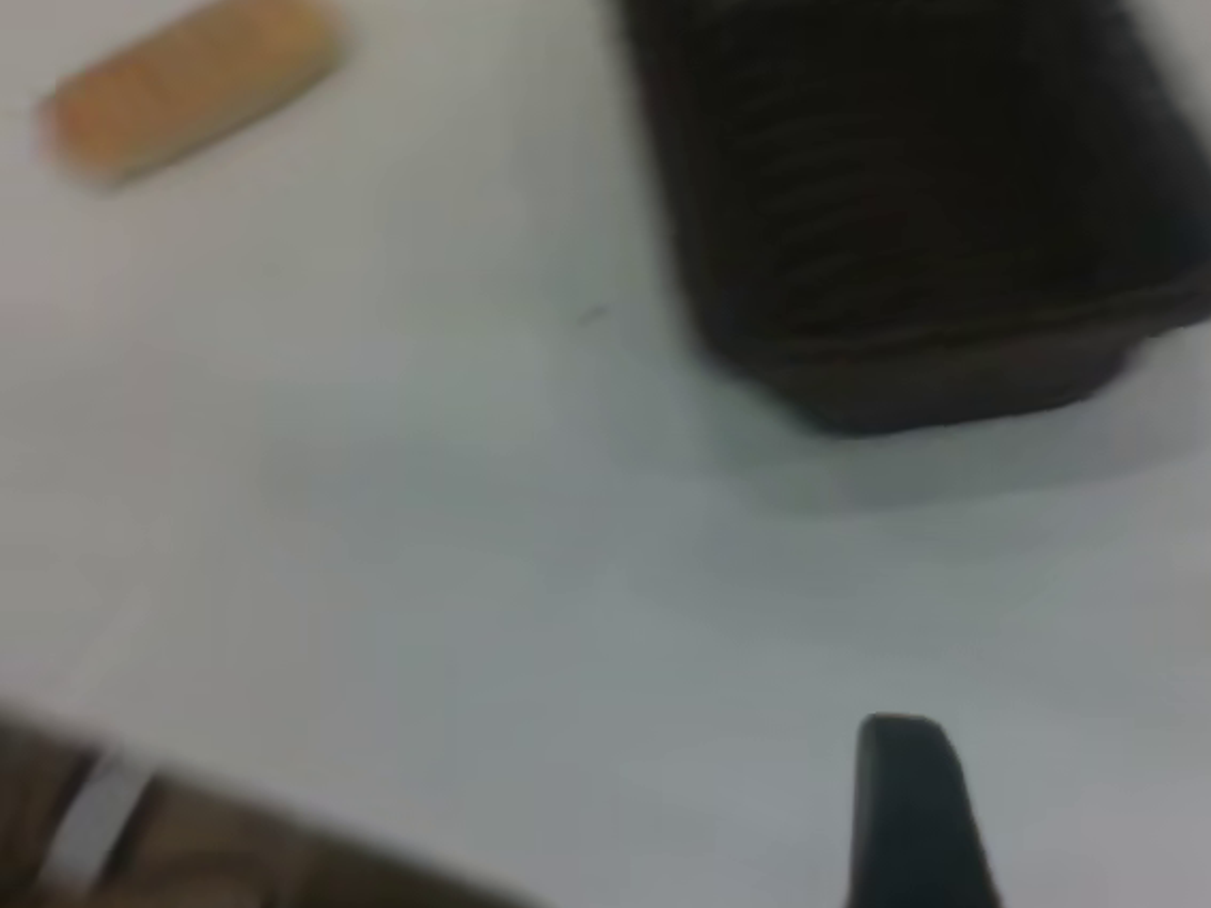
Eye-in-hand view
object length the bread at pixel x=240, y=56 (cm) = 15.0
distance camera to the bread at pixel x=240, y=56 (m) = 0.632
